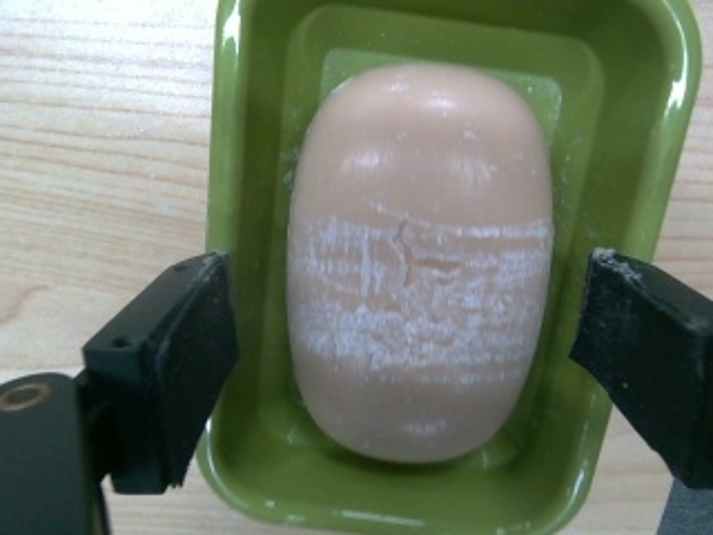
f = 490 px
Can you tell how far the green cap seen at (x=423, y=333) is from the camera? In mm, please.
I can't tell, because I don't see any green cap.
Distance of the peach oval soap bar seen at (x=420, y=261) from the lens? In mm, please.
The depth of the peach oval soap bar seen at (x=420, y=261) is 83 millimeters.
